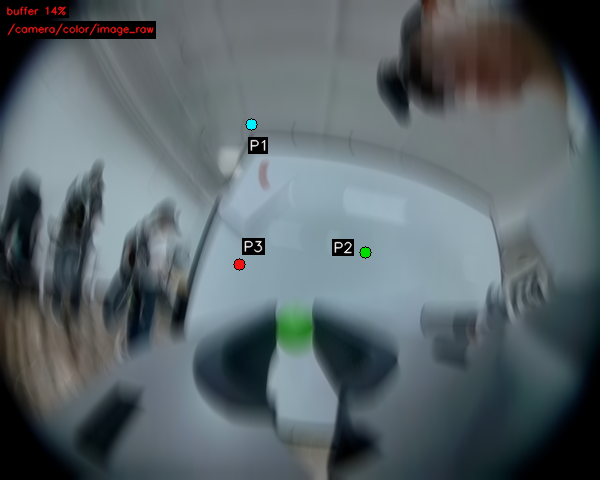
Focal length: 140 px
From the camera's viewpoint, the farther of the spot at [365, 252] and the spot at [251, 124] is the spot at [251, 124].
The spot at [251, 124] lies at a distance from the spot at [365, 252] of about 127.4 inches.
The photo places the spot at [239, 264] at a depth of 12.8 inches.
